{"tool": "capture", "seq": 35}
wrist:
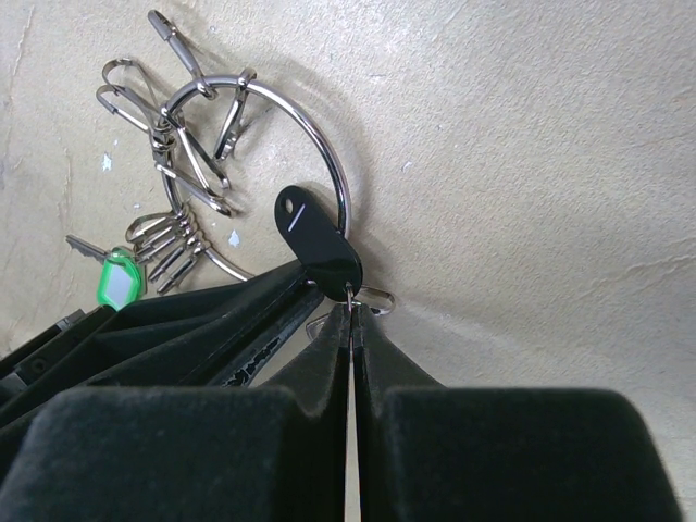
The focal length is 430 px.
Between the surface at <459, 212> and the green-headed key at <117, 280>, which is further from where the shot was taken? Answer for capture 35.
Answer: the green-headed key at <117, 280>
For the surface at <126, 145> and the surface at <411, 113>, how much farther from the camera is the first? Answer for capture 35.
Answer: about 1.9 inches
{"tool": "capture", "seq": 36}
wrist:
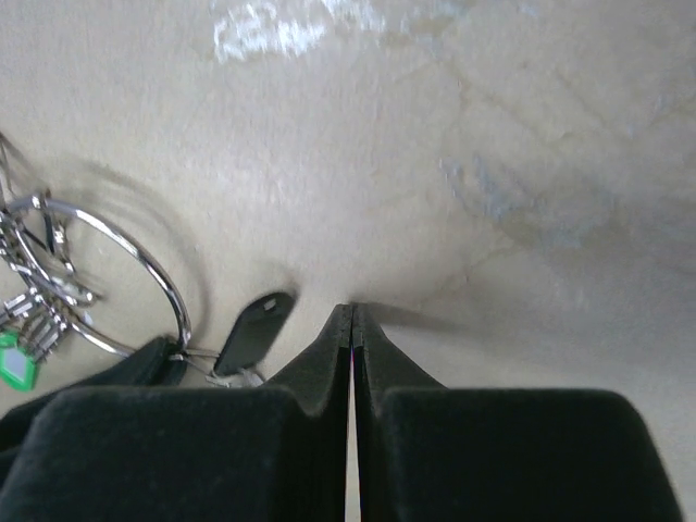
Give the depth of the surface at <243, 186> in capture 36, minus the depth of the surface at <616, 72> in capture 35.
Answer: 1.2 inches
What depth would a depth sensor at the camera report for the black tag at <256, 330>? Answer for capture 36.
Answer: about 6.1 inches
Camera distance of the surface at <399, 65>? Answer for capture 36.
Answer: about 4.4 inches
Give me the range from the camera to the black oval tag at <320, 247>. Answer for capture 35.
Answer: about 5.9 inches
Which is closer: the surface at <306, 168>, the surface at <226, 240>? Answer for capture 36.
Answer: the surface at <306, 168>
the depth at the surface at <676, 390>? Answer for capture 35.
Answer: about 5.3 inches
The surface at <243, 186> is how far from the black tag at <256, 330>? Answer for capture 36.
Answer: about 2.0 inches
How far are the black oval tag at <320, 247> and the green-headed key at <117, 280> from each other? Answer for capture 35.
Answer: about 5.1 inches
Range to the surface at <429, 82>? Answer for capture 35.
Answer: about 5.0 inches
